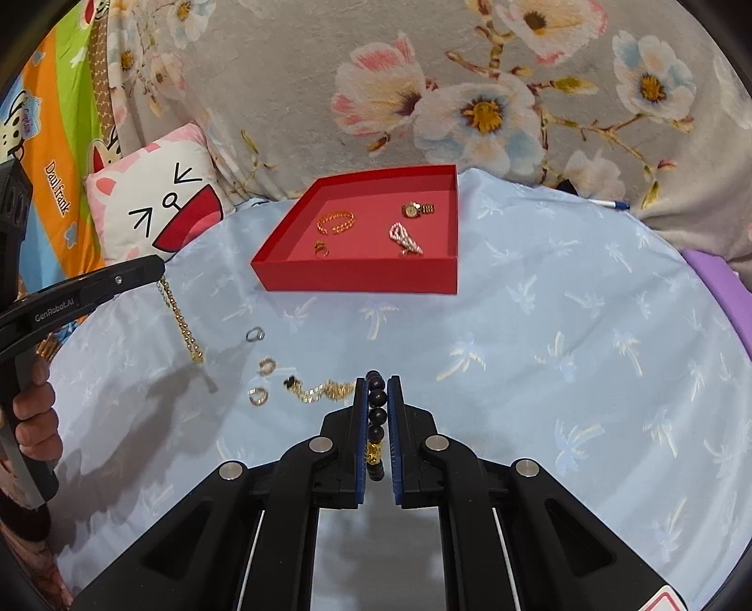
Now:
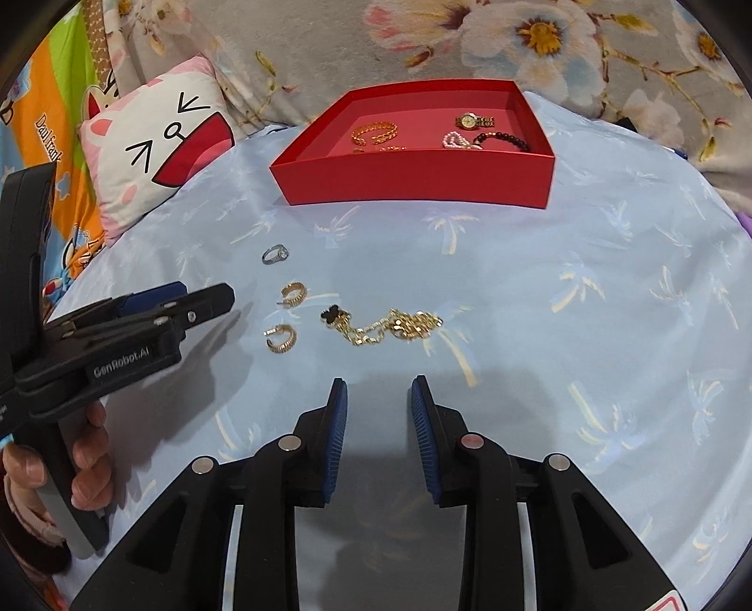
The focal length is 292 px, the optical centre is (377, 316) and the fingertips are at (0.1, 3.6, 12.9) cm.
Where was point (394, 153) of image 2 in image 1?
[340, 261]
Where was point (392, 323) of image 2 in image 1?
[326, 388]
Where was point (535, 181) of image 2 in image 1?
[444, 276]
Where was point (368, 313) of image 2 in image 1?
[314, 381]
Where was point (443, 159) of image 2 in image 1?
[376, 264]
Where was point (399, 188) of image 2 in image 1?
[345, 284]
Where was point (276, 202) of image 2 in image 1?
[256, 288]
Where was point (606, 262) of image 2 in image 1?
[497, 337]
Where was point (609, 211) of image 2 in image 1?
[514, 289]
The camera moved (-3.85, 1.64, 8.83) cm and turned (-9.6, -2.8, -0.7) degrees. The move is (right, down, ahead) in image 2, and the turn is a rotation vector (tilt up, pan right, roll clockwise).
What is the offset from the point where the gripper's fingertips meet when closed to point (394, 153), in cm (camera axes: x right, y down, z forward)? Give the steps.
Match in image 1: (340, 261)
Lens distortion: too large to triangulate
Estimated depth ≈ 19.4 cm
Right of the camera ≈ 1.2 cm
Down from the camera ≈ -12.2 cm
Offset = (right, down, depth) − fingertips = (1.2, -12.2, 19.4) − (0.1, 3.6, 12.9) = (1.1, -15.8, 6.5) cm
Would the fingertips close on that exact spot? no
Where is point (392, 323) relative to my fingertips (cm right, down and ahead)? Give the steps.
Match in image 1: (326, 388)
Lens distortion: small
Without the rotation = (326, 388) rotated by (9.6, 2.8, 0.7) degrees = (341, 337)
Disparity in x = 341 − 392 = -51 px
Pixels from centre = 341 − 377 = -36 px
Depth = (focal length × move right − pixels from centre × move ahead) ÷ disparity = (292 × (-3.85) − (-36) × 8.83) ÷ (-51) = (-1124.2 − (-317.88)) ÷ (-51) = -806.32 ÷ (-51) = 15.8 cm
Right of the camera = (x − centre x) × depth ÷ focal length = (392 − 377) × 15.8 ÷ 292 = 0.8 cm
Down from the camera = (y − centre y) × depth ÷ focal length = (323 − 316) × 15.8 ÷ 292 = 0.4 cm
Offset = (right, down, depth) − fingertips = (0.8, 0.4, 15.8) − (0.1, 3.6, 12.9) = (0.7, -3.2, 2.9) cm
Would the fingertips close on that exact spot? no
